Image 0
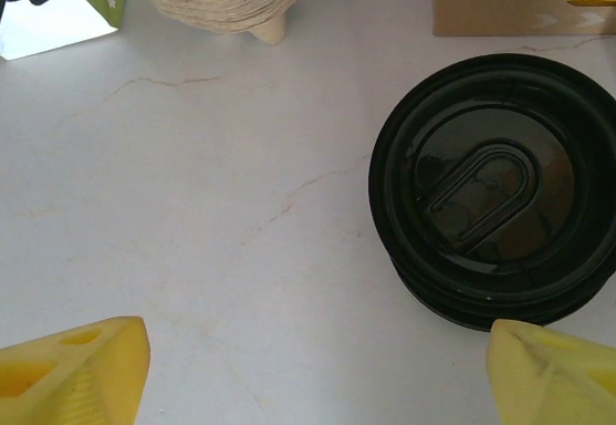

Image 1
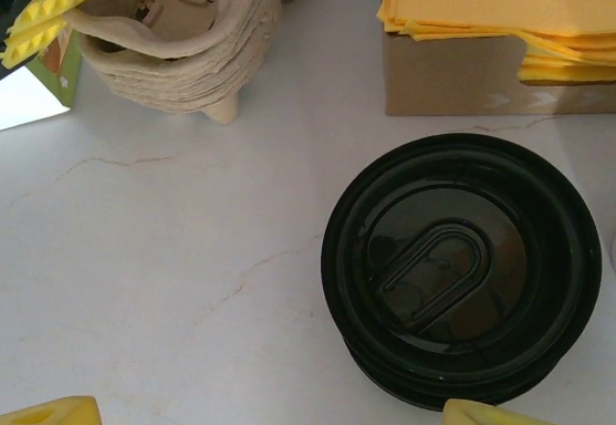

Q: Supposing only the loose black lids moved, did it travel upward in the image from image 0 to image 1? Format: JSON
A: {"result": "no"}
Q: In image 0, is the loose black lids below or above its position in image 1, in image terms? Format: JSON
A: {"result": "above"}
